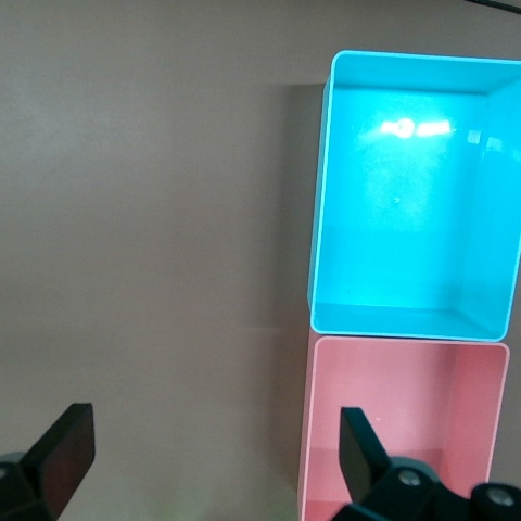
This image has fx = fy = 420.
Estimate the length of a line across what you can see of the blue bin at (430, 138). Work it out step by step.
Physical span ≈ 32.0 cm
Edges: (417, 337), (439, 56)
Span in the image = √((439 − 417)² + (337 − 56)²) = 282 px
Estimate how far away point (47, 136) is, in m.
0.562
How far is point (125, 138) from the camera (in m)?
0.562
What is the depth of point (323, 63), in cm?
54.6
